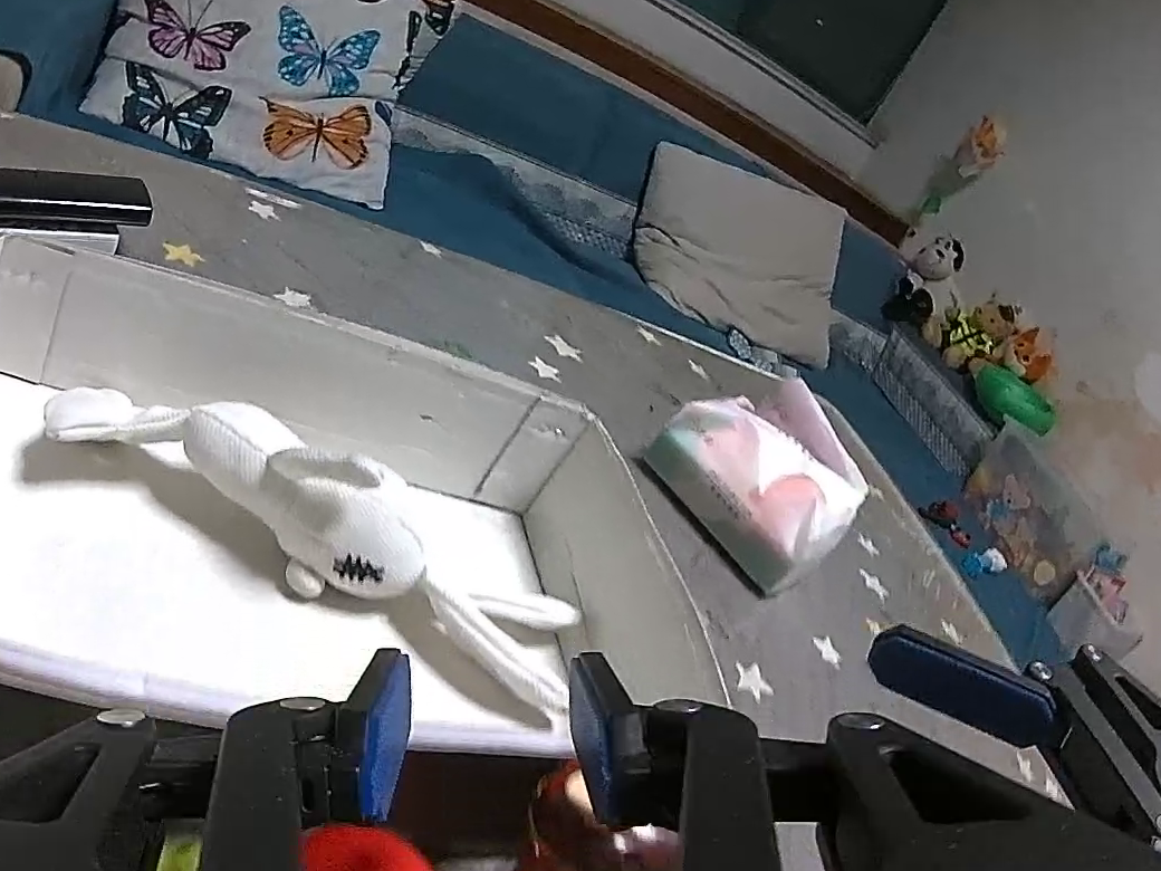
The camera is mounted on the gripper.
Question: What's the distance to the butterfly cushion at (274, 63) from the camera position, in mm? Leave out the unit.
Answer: 1402

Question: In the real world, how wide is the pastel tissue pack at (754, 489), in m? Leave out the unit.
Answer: 0.122

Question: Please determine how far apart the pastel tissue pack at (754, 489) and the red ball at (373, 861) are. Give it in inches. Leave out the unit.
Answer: 13.5

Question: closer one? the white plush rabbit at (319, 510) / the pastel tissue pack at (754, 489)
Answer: white plush rabbit

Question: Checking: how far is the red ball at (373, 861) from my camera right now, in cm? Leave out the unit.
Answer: 19.4

